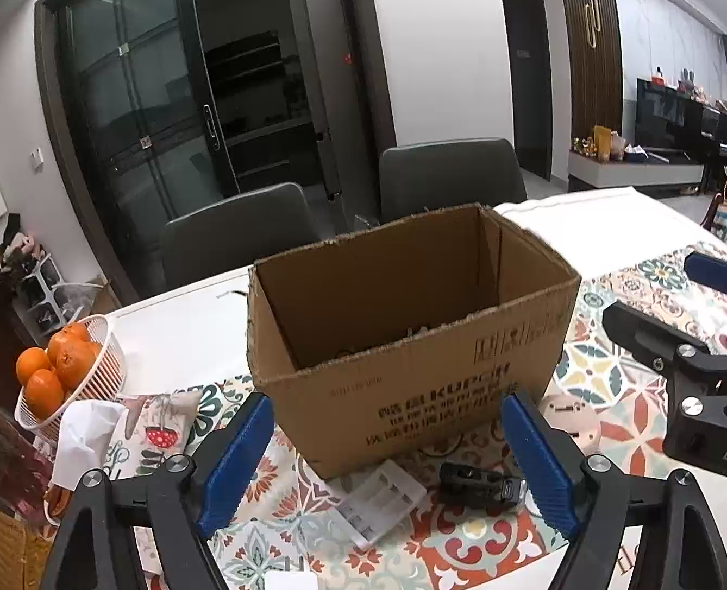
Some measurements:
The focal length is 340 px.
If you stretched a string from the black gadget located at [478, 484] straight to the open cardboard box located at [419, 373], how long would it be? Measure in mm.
97

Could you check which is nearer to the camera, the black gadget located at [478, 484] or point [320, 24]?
black gadget located at [478, 484]

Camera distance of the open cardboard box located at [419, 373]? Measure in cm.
20.3

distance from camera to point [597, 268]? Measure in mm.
429

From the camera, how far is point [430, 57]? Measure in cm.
110.6

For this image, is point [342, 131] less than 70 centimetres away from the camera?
no

